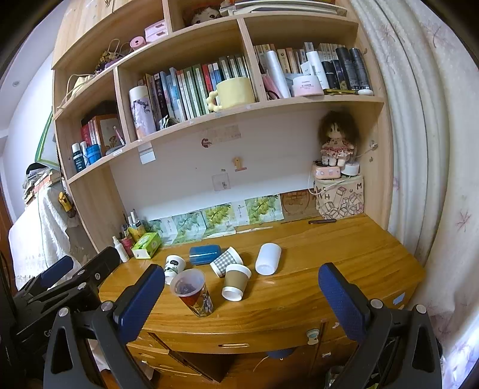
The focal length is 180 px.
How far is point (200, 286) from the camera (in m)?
0.379
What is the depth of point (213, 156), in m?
0.753
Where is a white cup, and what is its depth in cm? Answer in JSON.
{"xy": [270, 251], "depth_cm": 52.8}
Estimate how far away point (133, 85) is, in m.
0.435
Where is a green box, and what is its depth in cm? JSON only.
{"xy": [145, 247], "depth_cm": 70.5}
